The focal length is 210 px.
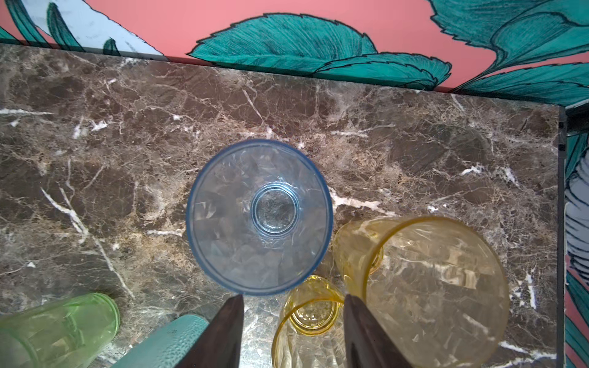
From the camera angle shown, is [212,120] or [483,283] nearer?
[483,283]

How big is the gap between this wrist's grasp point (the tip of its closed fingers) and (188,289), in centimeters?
20.7

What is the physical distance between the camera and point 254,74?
0.873ft

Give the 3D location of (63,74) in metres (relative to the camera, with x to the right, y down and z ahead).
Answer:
(-0.290, -0.139, 0.262)

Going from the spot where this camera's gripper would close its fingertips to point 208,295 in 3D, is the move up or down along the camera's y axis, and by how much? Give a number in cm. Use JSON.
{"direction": "down", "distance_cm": 6.7}

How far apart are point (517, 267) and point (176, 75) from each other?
19.07 inches

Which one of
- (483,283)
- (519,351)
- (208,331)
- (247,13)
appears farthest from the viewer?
(519,351)

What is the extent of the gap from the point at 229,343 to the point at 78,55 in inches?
14.88

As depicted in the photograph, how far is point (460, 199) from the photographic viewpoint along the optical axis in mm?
260

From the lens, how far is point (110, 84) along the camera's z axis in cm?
26.2

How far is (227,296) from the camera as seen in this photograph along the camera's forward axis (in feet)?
0.817

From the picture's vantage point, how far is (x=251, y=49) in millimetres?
255

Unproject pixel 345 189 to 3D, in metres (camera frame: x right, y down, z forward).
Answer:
(0.068, -0.001, 0.259)

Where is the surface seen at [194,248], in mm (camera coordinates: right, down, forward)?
(-54, 31, 116)

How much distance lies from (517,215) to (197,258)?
366 mm

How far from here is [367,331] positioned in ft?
0.222

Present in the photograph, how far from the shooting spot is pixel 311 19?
20.9 cm

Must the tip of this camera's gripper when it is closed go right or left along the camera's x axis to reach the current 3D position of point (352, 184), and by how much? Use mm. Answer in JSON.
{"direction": "right", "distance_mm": 77}

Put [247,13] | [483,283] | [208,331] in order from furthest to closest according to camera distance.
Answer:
1. [247,13]
2. [483,283]
3. [208,331]

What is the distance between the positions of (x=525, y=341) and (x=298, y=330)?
0.278m

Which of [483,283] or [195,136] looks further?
[195,136]

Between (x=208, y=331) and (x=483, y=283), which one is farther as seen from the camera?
(x=483, y=283)

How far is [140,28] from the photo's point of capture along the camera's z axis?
9.48 inches

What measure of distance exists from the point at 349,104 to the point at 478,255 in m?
0.205

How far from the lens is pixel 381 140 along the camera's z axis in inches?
10.37

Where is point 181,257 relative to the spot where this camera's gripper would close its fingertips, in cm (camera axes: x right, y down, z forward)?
(-13.3, 2.5, 15.7)
